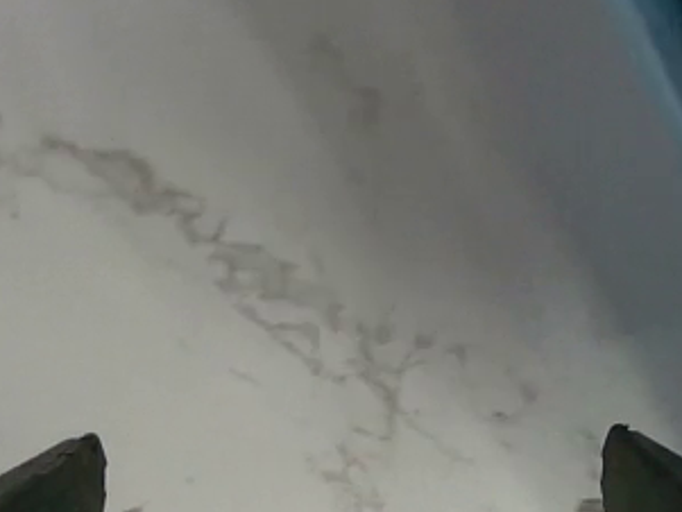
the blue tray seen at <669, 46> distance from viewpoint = 14.3 centimeters.
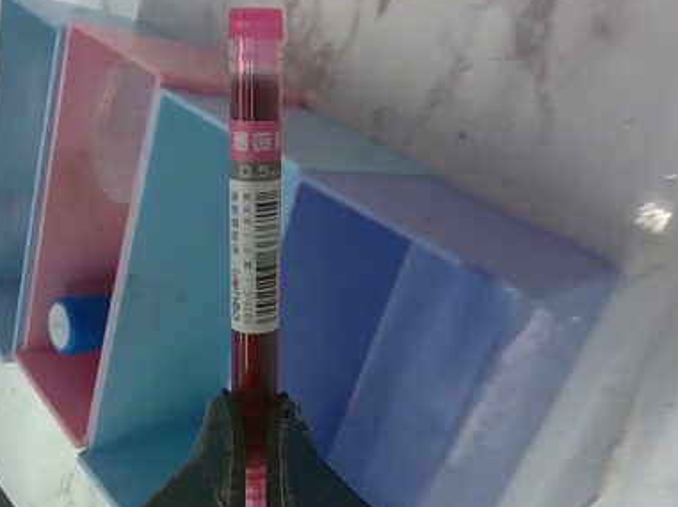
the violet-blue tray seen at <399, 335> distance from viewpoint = 26.5 centimeters.
